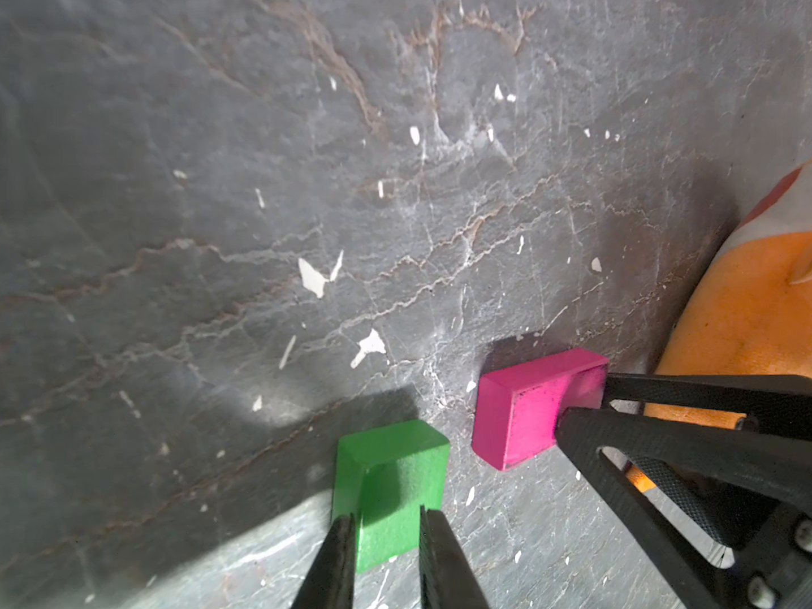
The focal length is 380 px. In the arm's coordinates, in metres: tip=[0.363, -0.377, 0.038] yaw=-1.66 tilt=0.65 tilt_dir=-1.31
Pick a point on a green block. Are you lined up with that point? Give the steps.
Green block: pixel (391, 470)
Going straight down, the gripper lands at: (382, 532)
Error right in the image ~ 0.003 m
Error up in the image ~ 0.016 m
Image right, in the arm's axes = (cos(yaw), sin(yaw)) = (cos(-1.66), sin(-1.66)) = (-0.089, -0.996)
Image up, in the arm's axes = (-sin(yaw), cos(yaw)) = (0.996, -0.089)
Move = error right * image right + error up * image up = 0.003 * (-0.089, -0.996) + 0.016 * (0.996, -0.089) = (0.016, -0.004) m
Goal = tip + move = (0.363, -0.377) + (0.016, -0.004) = (0.379, -0.381) m
Distance to move = sqrt(0.016**2 + (-0.004)**2) = 0.016 m
Lined up (within 0.02 m)? 0.016 < 0.02, so yes
